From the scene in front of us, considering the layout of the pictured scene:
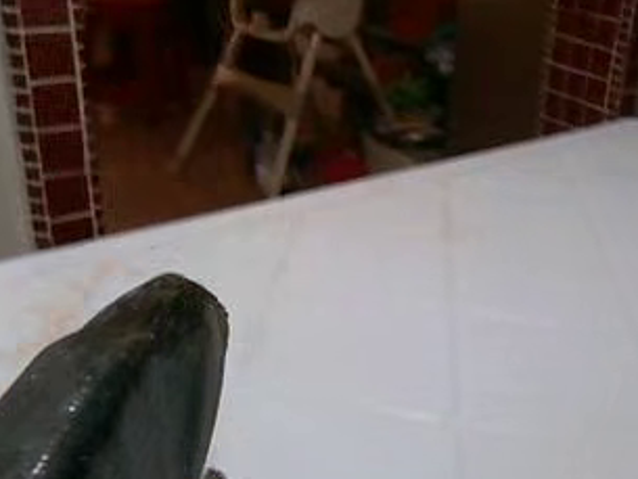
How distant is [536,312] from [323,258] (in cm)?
14.8

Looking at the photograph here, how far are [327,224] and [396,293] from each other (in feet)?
0.37

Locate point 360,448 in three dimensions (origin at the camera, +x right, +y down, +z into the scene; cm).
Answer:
(2.0, 9.7, 39.0)

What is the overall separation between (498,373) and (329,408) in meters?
0.10

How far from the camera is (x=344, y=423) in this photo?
406mm

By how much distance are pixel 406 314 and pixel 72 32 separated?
1.776ft

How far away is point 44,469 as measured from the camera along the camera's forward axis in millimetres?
64

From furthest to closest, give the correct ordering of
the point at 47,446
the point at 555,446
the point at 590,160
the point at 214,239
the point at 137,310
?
the point at 590,160 → the point at 214,239 → the point at 555,446 → the point at 137,310 → the point at 47,446

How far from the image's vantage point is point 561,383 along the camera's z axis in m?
0.44

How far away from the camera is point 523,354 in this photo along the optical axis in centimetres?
46.6

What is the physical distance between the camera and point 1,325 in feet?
1.60

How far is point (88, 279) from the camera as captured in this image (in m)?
0.54

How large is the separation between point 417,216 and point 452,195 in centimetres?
6.6

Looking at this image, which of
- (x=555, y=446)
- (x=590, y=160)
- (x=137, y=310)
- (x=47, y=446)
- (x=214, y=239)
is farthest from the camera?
(x=590, y=160)

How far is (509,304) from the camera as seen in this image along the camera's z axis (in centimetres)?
51.6

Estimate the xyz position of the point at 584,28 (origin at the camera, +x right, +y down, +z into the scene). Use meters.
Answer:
(0.427, -0.341, 1.326)

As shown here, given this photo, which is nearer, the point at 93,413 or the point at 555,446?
the point at 93,413

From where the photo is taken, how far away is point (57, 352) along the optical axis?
0.08m

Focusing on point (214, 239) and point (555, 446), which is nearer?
point (555, 446)

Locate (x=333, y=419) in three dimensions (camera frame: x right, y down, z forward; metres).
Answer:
(0.007, 0.087, 0.409)

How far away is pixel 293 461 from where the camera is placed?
0.38m

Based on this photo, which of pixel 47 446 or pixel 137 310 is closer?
pixel 47 446

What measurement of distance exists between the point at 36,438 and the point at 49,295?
47.3cm
